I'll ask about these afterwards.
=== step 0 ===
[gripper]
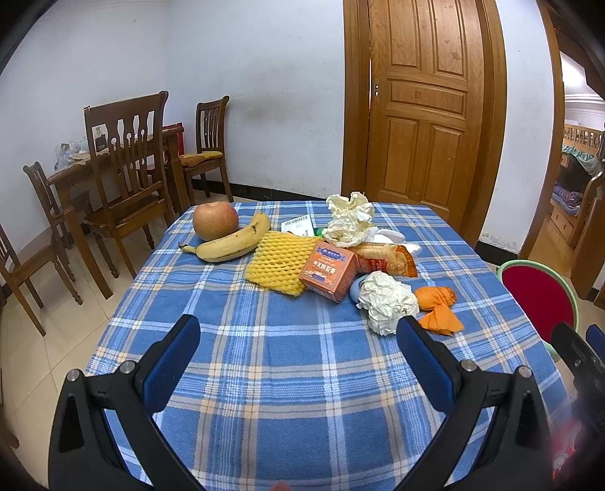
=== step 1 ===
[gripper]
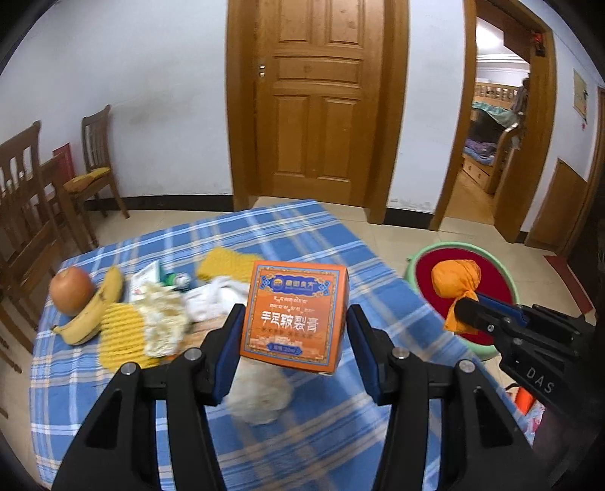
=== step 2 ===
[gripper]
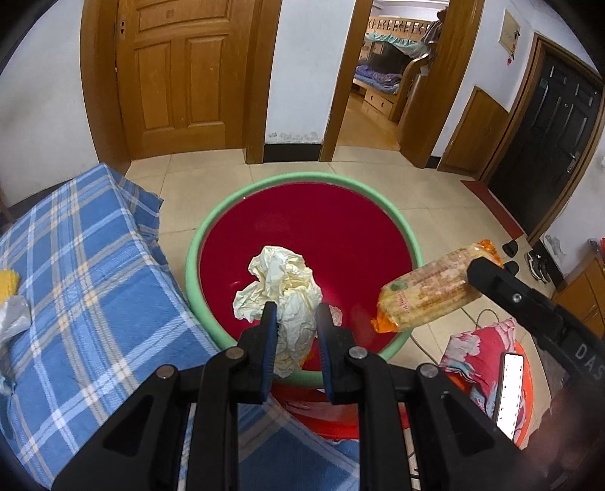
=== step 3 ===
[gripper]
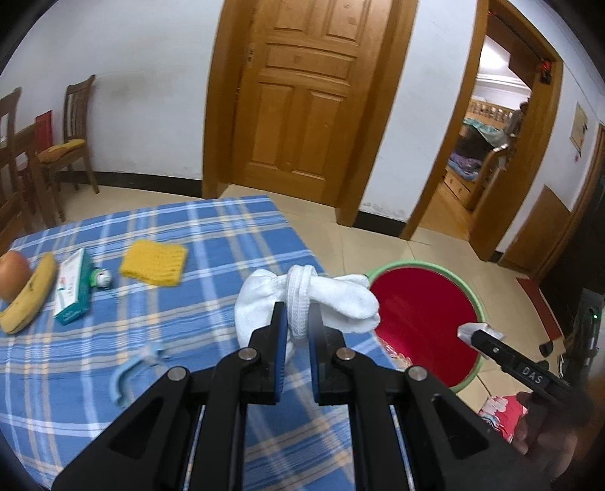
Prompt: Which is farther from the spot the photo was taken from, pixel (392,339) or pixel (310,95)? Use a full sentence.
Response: Measured from the camera, the farther of pixel (392,339) and pixel (310,95) is pixel (310,95).

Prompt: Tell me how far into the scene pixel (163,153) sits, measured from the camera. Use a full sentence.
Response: The distance between the lens and pixel (163,153) is 120.8 centimeters.

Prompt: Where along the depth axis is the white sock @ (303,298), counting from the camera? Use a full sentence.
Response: Along the camera's viewing axis, the white sock @ (303,298) is 11.7 centimeters out.

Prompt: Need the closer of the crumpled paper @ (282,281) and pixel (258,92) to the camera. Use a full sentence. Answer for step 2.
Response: In the comparison between the crumpled paper @ (282,281) and pixel (258,92), the closer to the camera is the crumpled paper @ (282,281).

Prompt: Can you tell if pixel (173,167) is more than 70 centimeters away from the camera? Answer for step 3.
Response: Yes.

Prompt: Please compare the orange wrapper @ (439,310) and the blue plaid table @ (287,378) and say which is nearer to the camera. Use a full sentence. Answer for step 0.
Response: Of the orange wrapper @ (439,310) and the blue plaid table @ (287,378), the one in front from the camera's view is the blue plaid table.

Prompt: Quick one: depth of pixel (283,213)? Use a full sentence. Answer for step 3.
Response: The z-distance from the camera to pixel (283,213) is 142.6 centimeters.

